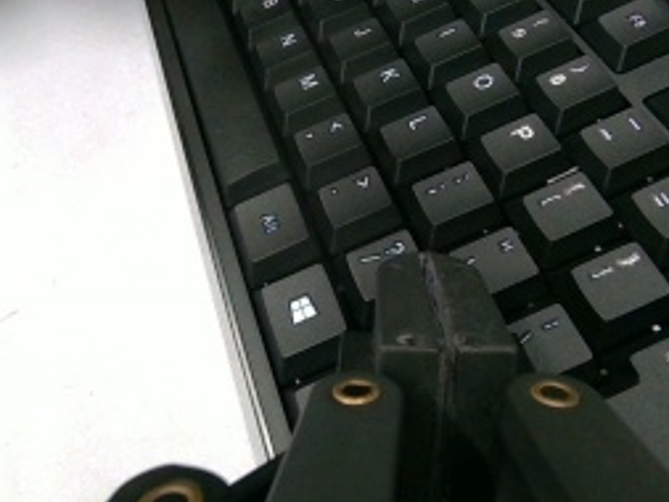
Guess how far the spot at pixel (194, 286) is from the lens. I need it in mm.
150 millimeters.
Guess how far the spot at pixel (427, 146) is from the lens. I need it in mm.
131 millimeters.
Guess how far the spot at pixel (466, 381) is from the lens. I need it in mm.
69 millimeters.
